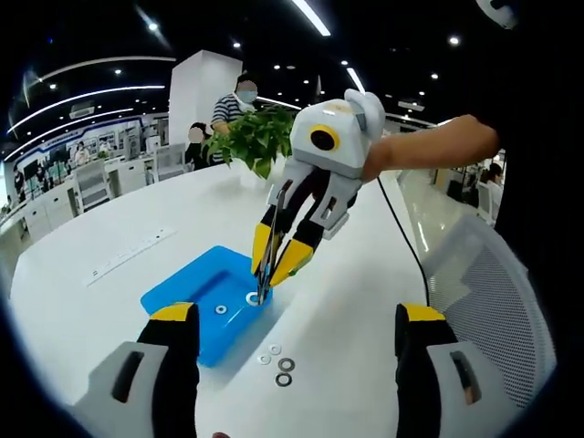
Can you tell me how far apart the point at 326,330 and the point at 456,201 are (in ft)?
17.987

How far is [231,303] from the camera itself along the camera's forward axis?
25.6 centimetres

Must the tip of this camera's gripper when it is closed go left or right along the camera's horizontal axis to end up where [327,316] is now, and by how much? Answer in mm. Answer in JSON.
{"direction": "right", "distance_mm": 41}

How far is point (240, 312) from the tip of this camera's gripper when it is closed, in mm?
117

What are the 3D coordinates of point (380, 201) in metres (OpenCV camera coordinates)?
(0.342, -0.076, 0.732)

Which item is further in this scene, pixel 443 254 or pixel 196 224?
pixel 196 224

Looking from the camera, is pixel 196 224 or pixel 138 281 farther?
pixel 196 224

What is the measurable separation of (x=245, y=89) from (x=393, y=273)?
1.621 m

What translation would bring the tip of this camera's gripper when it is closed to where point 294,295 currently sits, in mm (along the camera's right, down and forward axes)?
(-6, 60, 171)

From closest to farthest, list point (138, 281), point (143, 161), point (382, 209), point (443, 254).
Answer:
1. point (138, 281)
2. point (443, 254)
3. point (382, 209)
4. point (143, 161)

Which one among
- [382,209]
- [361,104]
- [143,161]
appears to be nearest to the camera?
[361,104]

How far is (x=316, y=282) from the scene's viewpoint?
1.037 ft

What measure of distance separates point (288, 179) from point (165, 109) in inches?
220.55

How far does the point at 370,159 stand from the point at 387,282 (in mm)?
229

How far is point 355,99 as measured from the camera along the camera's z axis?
15.3cm

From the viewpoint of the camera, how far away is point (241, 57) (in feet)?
9.067

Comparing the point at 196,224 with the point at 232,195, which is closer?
the point at 196,224

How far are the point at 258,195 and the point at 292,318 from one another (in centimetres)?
51.9

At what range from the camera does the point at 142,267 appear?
0.952 ft

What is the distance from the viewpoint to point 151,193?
682 mm

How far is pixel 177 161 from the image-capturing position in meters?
2.261

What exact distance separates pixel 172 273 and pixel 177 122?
355.5cm

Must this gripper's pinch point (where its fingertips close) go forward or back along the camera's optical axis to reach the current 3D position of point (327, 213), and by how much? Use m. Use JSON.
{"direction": "forward", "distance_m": 0.065}

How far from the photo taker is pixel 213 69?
239.0 centimetres

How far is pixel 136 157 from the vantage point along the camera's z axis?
2.104 meters

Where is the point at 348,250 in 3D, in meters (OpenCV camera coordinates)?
(0.114, 0.067, 0.408)

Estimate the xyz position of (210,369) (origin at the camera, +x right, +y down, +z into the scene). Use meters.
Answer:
(-0.100, 0.175, 0.158)
